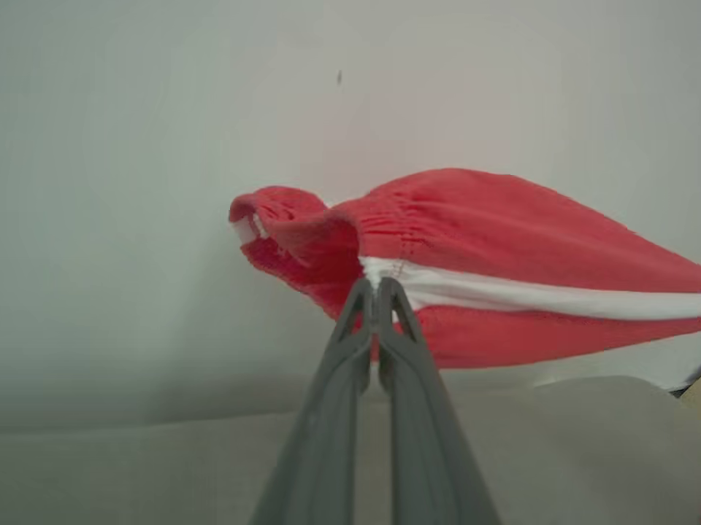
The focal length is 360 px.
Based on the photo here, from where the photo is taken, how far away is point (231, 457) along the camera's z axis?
0.257 metres

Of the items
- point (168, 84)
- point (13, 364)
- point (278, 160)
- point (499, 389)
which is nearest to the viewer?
point (168, 84)

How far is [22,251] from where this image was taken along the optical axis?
0.263 metres

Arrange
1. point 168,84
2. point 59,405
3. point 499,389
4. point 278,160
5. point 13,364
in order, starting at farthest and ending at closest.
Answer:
1. point 499,389
2. point 59,405
3. point 13,364
4. point 278,160
5. point 168,84

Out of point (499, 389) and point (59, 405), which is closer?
point (59, 405)

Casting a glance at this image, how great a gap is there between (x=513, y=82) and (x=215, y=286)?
31.1 cm

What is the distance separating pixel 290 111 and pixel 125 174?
4.88 inches

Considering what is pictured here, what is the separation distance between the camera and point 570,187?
374 millimetres

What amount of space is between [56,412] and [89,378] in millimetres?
57

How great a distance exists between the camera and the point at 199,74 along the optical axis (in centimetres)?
23.3

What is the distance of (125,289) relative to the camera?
0.301m

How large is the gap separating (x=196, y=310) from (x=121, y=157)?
0.144m

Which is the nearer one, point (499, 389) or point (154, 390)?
point (154, 390)

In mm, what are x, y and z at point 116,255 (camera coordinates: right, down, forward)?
(-182, -5, 284)

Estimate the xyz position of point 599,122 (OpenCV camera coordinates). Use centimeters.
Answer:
(24.5, -13.9, 33.4)

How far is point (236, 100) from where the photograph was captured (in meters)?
0.246

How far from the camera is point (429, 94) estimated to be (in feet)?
0.909

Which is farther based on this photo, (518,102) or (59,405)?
(59,405)

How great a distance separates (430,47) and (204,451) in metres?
0.334

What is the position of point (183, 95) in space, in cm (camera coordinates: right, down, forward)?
(-11.1, -11.1, 23.7)

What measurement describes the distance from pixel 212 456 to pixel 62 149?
0.751 ft

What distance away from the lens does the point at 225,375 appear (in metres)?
0.385

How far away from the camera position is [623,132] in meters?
0.351
